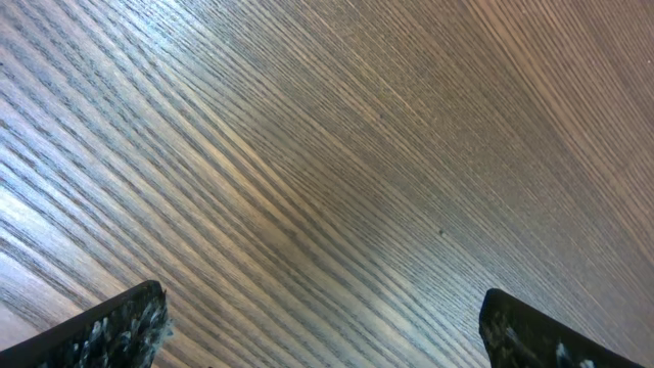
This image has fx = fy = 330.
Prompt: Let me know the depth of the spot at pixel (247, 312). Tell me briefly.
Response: The spot at pixel (247, 312) appears at a camera distance of 15.5 cm.

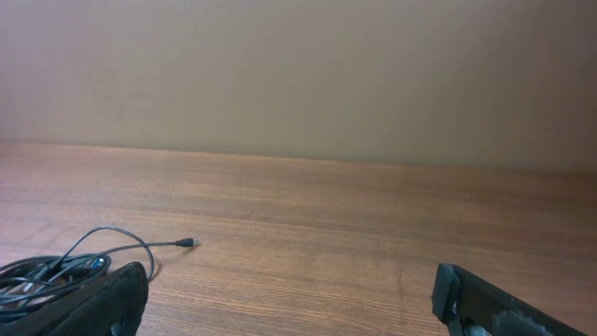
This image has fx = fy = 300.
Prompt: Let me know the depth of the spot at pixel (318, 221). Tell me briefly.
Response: The spot at pixel (318, 221) appears at a camera distance of 43.9 cm.

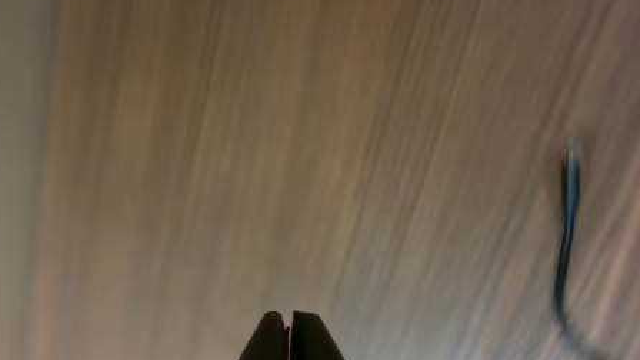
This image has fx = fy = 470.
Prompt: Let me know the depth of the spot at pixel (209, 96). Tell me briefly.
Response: The spot at pixel (209, 96) appears at a camera distance of 33.0 cm.

